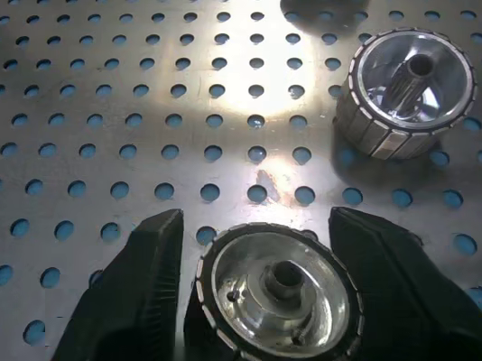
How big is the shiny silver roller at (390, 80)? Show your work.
True span ≈ 3.8 cm
Endpoints: (359, 49), (443, 133)
Span in pixels = √((443 - 359)² + (133 - 49)²) = 119 px
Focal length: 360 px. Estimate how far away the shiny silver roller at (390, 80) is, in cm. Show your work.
Distance from the camera = focal length × true span / span in pixels = 360 × 3.8 / 119 = 11.5 cm
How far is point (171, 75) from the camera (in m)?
0.15
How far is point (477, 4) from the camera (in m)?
0.16
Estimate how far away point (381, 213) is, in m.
0.12
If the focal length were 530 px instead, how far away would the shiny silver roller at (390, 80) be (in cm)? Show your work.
Distance from the camera = focal length × true span / span in pixels = 530 × 3.8 / 119 = 16.9 cm
